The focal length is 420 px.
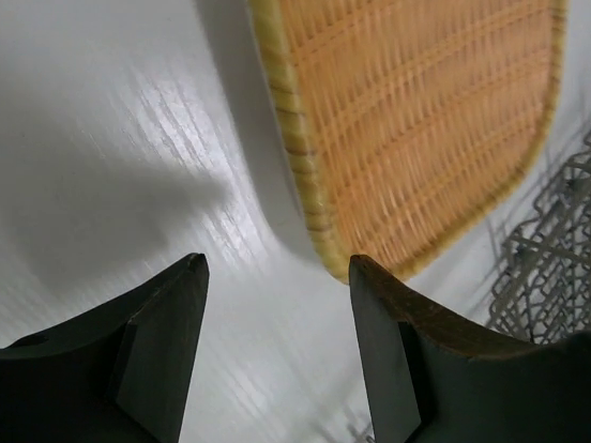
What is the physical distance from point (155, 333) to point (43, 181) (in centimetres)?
6.6

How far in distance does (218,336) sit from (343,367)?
0.095 metres

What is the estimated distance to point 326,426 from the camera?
25.5 cm

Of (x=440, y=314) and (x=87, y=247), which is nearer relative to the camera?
(x=440, y=314)

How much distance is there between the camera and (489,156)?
251mm

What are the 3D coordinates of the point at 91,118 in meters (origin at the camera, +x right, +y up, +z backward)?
(-0.063, 0.032, -0.128)

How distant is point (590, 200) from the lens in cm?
41.4

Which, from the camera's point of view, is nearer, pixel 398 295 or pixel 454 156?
pixel 398 295

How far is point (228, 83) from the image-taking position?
15.2cm

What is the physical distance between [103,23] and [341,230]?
118 mm

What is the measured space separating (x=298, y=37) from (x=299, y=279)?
109 millimetres

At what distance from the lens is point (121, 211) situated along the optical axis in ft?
0.467

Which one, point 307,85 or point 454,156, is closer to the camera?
point 307,85

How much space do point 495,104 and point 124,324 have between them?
0.237 meters

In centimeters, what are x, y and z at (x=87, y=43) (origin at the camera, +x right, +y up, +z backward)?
(-6.2, 5.3, -12.1)

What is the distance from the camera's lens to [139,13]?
127mm

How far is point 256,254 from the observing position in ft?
0.600

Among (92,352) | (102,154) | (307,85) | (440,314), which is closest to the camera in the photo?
(92,352)

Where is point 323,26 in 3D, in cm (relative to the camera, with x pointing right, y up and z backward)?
(1.1, 7.4, -15.6)

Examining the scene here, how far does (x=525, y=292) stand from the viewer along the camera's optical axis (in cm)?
37.9

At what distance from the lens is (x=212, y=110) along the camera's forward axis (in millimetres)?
151

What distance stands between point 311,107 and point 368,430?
230mm

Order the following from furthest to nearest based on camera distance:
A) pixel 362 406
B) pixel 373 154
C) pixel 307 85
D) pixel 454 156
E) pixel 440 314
pixel 362 406, pixel 454 156, pixel 373 154, pixel 307 85, pixel 440 314
